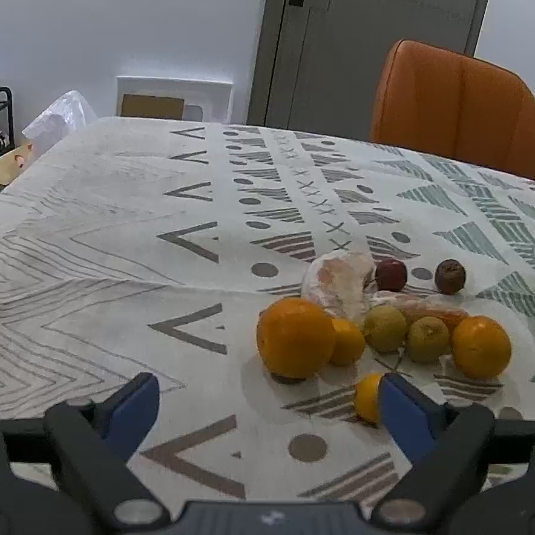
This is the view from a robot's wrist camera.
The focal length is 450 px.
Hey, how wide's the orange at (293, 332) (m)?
0.039 m

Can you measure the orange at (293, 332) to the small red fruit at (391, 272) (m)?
0.119 m

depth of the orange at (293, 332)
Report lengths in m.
0.217 m

